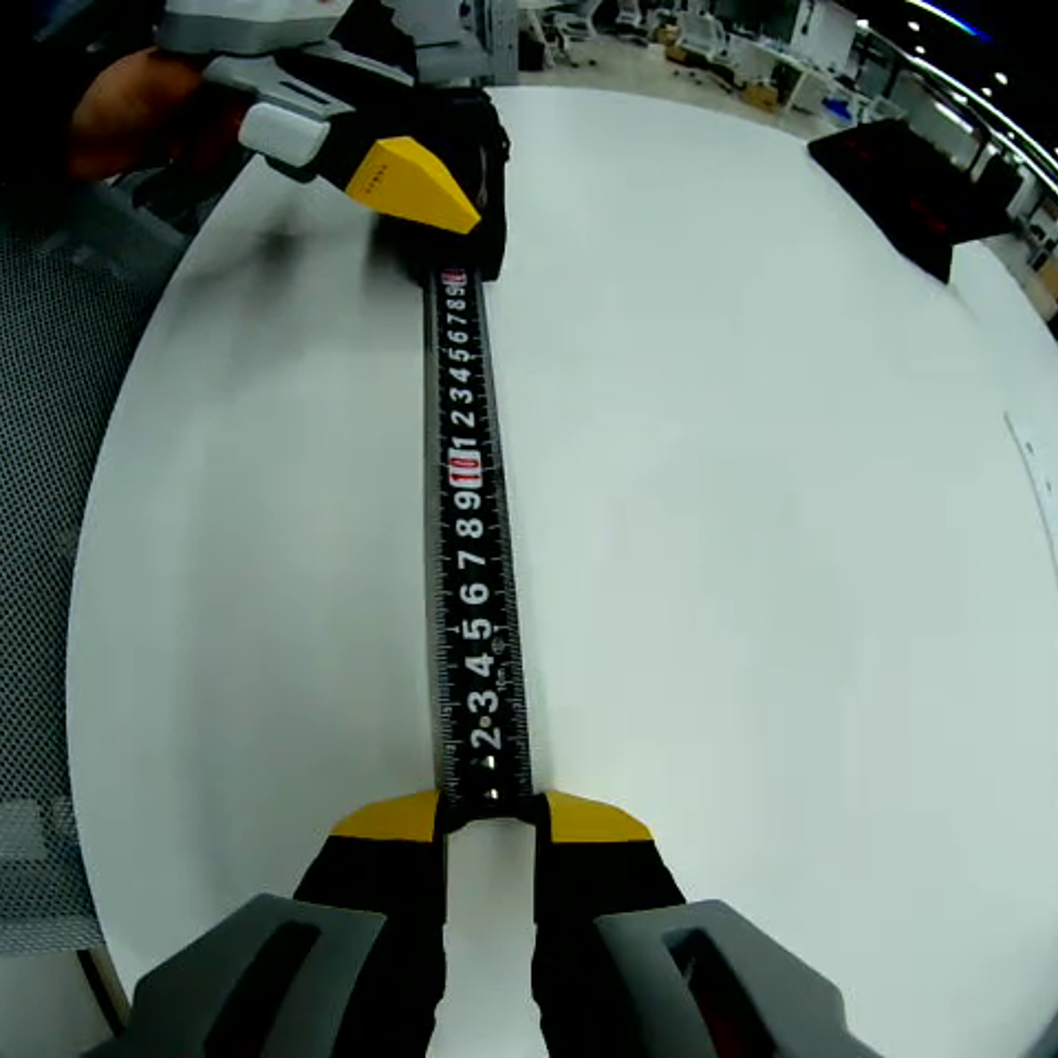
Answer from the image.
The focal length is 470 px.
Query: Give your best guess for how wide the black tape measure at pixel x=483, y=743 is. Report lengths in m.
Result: 0.022 m
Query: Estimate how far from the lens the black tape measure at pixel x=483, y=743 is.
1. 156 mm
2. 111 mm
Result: 2
